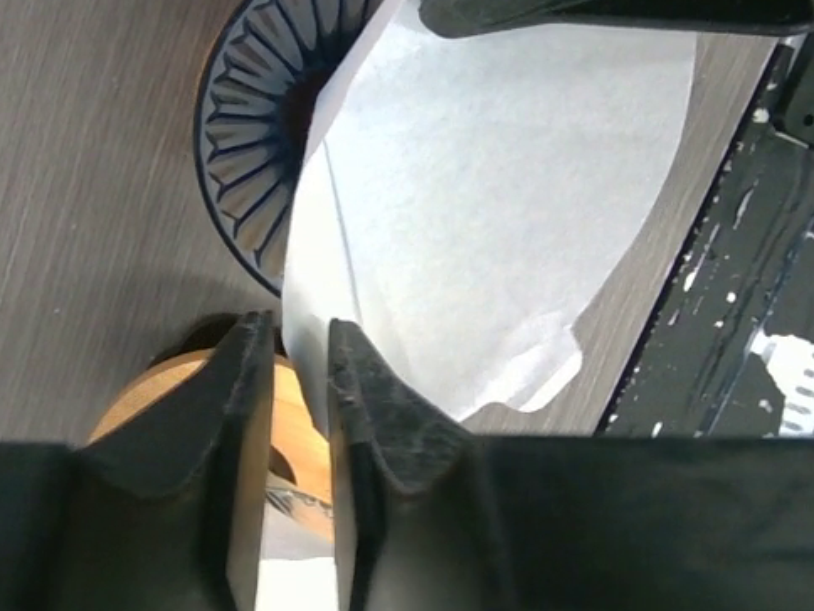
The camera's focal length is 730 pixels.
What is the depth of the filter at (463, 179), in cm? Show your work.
Real size ≈ 7.1 cm
Edges: (315, 109), (622, 255)
Apparent size = √((622 - 315)² + (255 - 109)²) = 340 px
Depth = focal length × real size / apparent size = 730 × 7.1 / 340 = 15.2 cm
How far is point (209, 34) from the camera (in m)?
0.349
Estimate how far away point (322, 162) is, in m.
0.150
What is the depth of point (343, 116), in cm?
15.2
